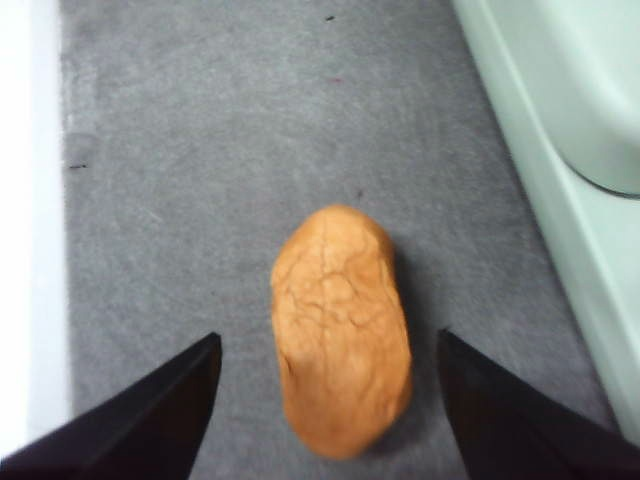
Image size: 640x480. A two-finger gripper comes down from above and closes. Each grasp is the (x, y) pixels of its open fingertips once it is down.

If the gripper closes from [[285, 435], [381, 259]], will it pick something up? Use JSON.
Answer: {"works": false, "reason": "finger_hits_object"}

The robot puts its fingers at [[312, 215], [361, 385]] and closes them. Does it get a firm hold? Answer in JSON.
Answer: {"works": false, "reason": "finger_hits_object"}

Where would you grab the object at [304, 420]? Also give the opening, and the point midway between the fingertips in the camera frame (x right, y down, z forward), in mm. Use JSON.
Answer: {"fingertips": [[254, 340], [424, 318]], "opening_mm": 69, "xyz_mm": [5, 37, 182]}

